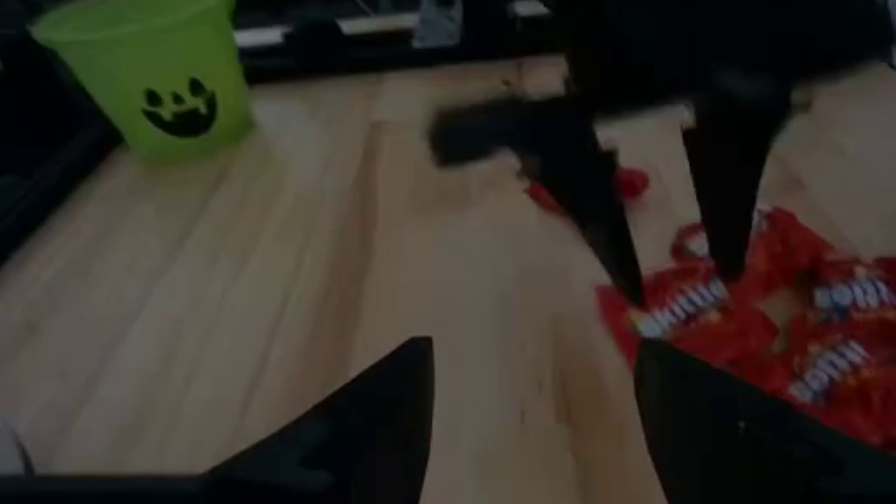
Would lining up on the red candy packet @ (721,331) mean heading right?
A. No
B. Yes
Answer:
B
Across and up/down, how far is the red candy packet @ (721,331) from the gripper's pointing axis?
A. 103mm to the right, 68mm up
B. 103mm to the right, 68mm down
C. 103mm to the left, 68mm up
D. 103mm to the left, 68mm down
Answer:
B
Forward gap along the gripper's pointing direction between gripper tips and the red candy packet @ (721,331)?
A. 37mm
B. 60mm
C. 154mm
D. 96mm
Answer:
C
